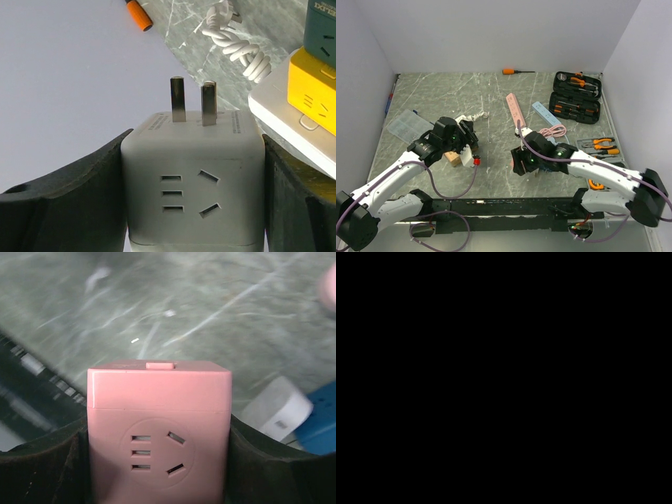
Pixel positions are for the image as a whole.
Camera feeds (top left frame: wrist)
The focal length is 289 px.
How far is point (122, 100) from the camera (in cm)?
58.8
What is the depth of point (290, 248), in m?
0.09
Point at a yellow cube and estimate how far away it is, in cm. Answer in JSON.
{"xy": [330, 98], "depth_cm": 20.2}
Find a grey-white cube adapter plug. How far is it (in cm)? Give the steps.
Location: (193, 168)
Opposite edges: (123, 169), (264, 169)
Span in pixels = 264 - 123 = 141 px
Actual span ≈ 5.4 cm
Depth = focal length * actual span / span in pixels = 289 * 5.4 / 141 = 11.1 cm
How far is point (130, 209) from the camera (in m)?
0.11
